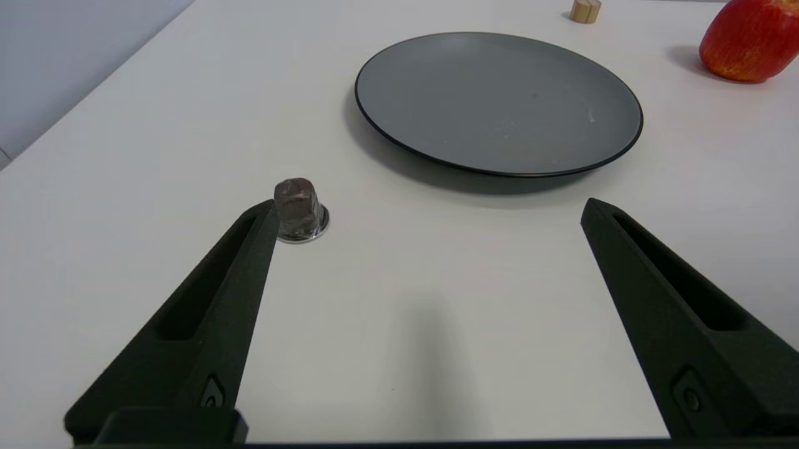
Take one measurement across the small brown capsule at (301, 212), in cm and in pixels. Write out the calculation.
True size ≈ 3.8 cm
Edges: (298, 178), (305, 242)
Size in the image = √((305 - 298)² + (242 - 178)²) = 64 px
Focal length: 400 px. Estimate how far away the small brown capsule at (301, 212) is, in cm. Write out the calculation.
Distance from the camera = focal length × true size / size in the image = 400 × 3.8 / 64 = 23.8 cm
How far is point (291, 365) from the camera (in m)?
0.184
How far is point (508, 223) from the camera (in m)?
0.251
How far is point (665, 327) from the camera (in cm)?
8.4
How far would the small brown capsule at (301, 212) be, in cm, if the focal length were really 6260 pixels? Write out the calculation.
Distance from the camera = focal length × true size / size in the image = 6260 × 3.8 / 64 = 371.7 cm
